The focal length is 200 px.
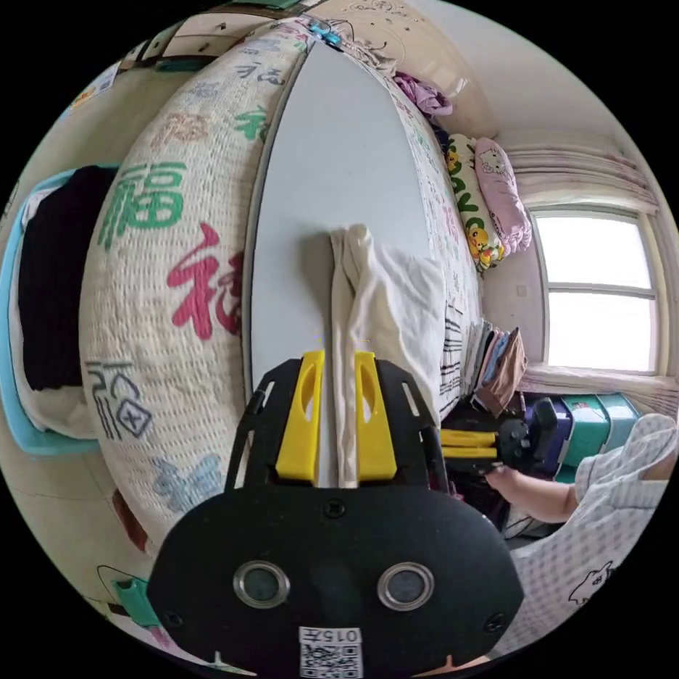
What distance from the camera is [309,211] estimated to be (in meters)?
0.19

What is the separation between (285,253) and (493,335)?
941mm

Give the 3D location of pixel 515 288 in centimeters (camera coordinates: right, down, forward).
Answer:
(127.3, -38.3, 112.2)

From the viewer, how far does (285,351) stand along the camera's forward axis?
174 millimetres

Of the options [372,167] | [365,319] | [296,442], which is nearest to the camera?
[296,442]

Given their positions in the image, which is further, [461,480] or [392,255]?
[461,480]

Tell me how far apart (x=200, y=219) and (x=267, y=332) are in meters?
0.12

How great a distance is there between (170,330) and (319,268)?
0.487 ft

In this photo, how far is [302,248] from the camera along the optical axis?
7.38 inches

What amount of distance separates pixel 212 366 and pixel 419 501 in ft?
0.52

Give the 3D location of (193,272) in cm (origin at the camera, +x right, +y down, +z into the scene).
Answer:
(-11.5, -5.4, 13.1)

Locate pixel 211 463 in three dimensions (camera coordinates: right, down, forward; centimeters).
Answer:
(-10.5, 10.0, 12.7)

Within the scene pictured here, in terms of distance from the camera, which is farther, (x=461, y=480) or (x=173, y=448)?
(x=461, y=480)

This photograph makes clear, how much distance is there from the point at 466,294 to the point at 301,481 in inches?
36.76

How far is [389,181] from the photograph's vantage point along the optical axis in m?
0.32

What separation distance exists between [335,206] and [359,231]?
64mm

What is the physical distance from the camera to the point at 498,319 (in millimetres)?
1237

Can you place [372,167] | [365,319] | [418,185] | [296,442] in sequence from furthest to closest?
[418,185] > [372,167] > [365,319] > [296,442]

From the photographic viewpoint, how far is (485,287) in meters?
1.29

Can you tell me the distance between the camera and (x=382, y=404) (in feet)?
0.27

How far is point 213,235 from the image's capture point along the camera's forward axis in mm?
139

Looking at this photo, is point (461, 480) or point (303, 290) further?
point (461, 480)

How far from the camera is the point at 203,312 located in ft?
0.45
